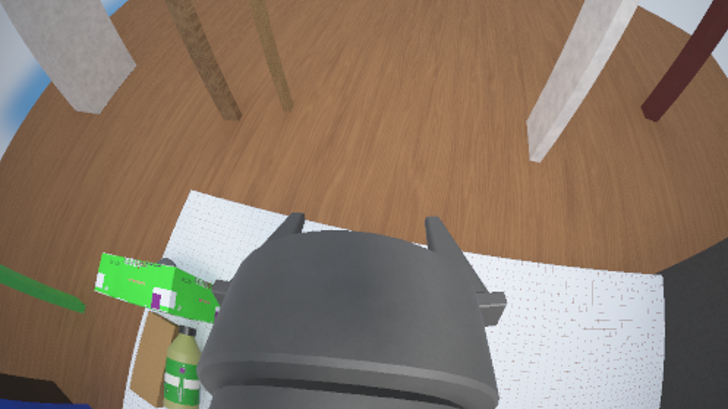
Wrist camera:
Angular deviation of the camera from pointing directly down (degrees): 26°
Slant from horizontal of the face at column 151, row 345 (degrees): 0°
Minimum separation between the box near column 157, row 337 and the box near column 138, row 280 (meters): 0.014 metres
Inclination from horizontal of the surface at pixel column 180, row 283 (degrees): 90°
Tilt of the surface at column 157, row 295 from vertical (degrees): 90°
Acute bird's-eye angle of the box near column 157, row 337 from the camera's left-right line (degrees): 76°
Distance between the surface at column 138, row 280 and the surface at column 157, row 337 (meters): 0.216 metres
